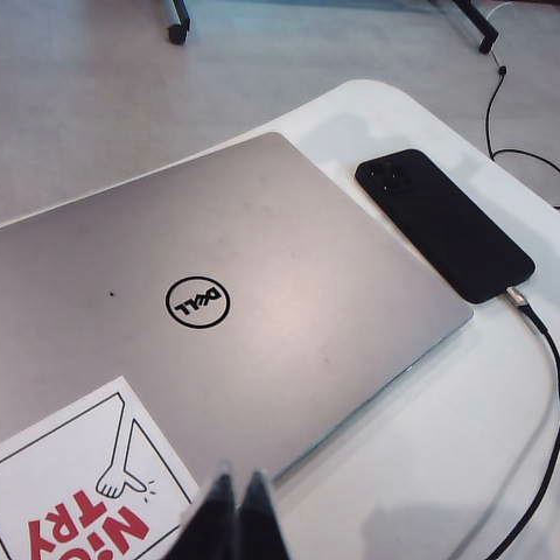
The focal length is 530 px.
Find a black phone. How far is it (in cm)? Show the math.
Pixel: (469, 250)
Opposite edges: (377, 158), (506, 287)
Size in pixels = sqrt((506 - 377)^2 + (287 - 158)^2) = 182 px
Physical size ≈ 16.1 cm
Distance = focal length * physical size / size in pixels = 530 * 16.1 / 182 = 46.9 cm
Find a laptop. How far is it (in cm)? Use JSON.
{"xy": [225, 280], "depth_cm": 35.0}
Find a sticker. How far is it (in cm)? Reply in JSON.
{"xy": [90, 484], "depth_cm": 25.8}
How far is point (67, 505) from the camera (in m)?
0.25
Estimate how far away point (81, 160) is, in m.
1.38
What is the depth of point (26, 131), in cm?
139.8
